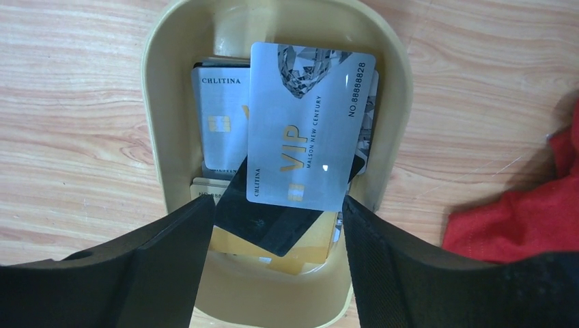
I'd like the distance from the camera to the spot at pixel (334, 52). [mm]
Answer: Approximately 125mm.
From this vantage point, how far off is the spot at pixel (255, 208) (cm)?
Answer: 16.9cm from the camera.
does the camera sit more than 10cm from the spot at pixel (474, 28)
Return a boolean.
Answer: True
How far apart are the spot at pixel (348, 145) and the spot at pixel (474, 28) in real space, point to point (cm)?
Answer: Looks like 7.6cm.
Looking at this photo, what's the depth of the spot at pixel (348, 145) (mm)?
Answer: 145mm or so.
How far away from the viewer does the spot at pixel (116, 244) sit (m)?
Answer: It's 0.085m away.
